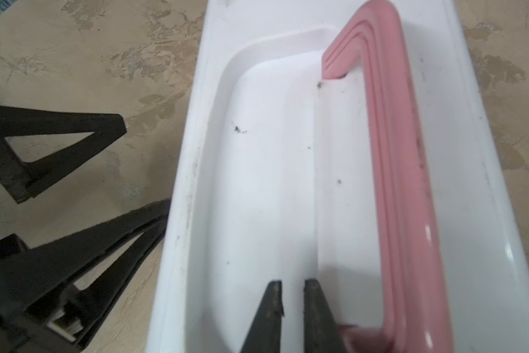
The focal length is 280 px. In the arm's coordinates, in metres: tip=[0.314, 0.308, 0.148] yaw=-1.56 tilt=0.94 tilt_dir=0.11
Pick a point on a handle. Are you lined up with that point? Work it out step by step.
Handle: pixel (395, 154)
Where the gripper would land if it went straight down: (293, 300)
Offset right in the picture ≈ 0.034 m
Offset up in the picture ≈ 0.037 m
Picture right, in the arm's axes = (cos(yaw), sin(yaw)) = (cos(-1.56), sin(-1.56)) = (0.011, -1.000)
Picture up, in the arm's axes = (-sin(yaw), cos(yaw)) = (1.000, 0.011)
Move = offset right × picture right + offset up × picture up = 0.034 × (0.011, -1.000) + 0.037 × (1.000, 0.011) = (0.037, -0.034) m
Goal = tip + move = (0.314, 0.308) + (0.037, -0.034) = (0.351, 0.274) m
Distance to move = √(0.037² + (-0.034)²) = 0.050 m
Lined up (within 0.02 m)? 0.050 ≥ 0.02, so no
